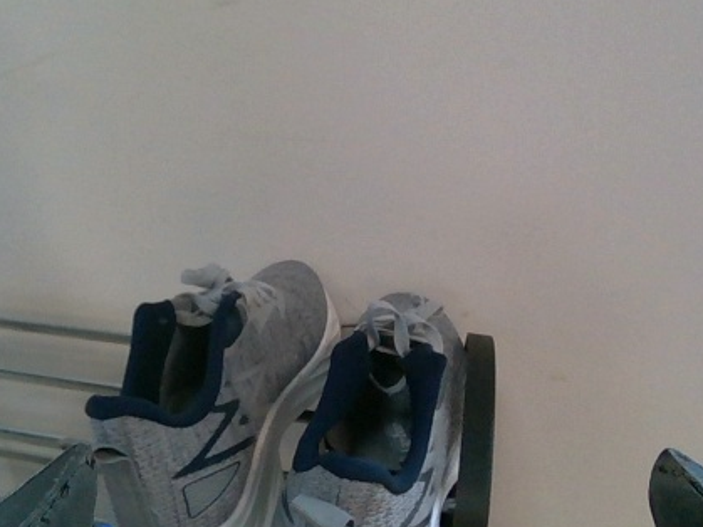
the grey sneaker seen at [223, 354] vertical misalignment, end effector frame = 0.102 metres down.
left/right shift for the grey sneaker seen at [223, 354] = 0.053 metres to the left.
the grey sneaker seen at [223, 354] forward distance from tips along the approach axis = 0.185 metres.
